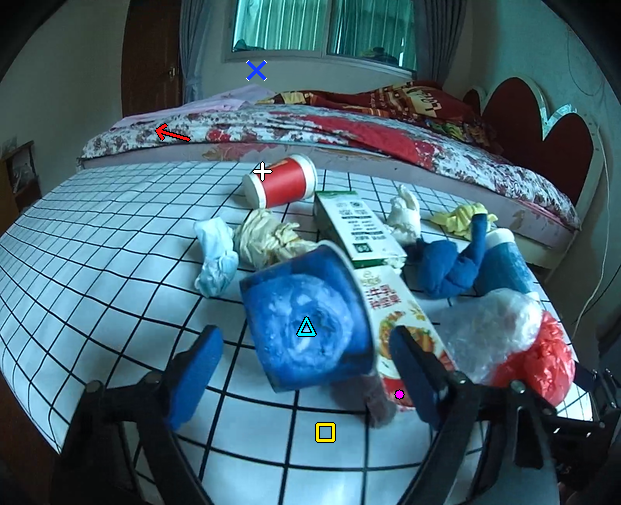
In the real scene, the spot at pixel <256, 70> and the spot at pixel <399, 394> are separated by 208.3 cm, point to point.
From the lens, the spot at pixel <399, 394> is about 10.4 cm away.
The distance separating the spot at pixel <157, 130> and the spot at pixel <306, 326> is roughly 66.0 cm.
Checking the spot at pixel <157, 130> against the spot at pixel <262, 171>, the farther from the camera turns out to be the spot at pixel <157, 130>.
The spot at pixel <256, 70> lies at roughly 137.3 cm from the camera.
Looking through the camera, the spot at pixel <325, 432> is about 11.4 cm away.
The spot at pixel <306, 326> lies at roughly 9.8 cm from the camera.
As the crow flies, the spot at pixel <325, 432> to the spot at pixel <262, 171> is 27.2 cm.
